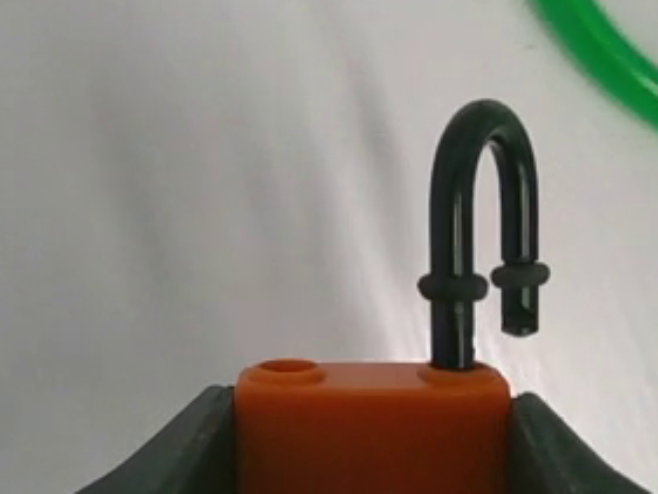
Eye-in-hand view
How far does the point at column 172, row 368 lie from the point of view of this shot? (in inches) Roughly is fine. Somewhere near 9 in.
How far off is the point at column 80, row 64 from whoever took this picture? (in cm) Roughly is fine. The camera is 23 cm from the point at column 80, row 64.
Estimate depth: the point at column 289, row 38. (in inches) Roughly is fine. Close to 9 in.
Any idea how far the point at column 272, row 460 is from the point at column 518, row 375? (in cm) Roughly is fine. About 11 cm apart.
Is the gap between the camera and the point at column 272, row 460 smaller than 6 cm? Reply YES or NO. NO
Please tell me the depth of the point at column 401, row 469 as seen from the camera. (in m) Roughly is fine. Roughly 0.13 m from the viewpoint.
